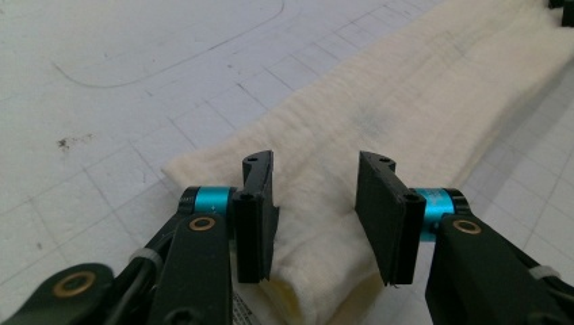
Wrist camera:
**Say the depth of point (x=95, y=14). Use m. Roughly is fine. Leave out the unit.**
0.18

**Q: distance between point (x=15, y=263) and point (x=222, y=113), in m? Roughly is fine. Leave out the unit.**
0.09

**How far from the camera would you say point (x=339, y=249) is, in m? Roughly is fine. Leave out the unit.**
0.09

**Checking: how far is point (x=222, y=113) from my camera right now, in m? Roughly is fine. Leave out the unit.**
0.14

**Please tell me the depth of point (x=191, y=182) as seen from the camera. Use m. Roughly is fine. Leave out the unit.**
0.10

